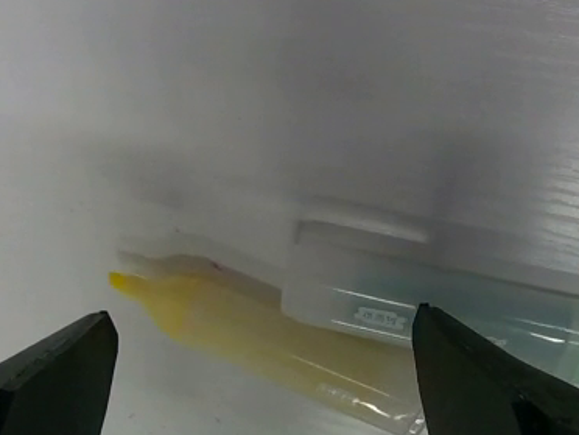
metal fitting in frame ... false
3D distance between the uncapped yellow marker at pixel (252, 334) and the point at (161, 155) (cm) ... 5.9
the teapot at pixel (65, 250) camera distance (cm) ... not in view
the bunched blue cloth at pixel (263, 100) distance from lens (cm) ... not visible
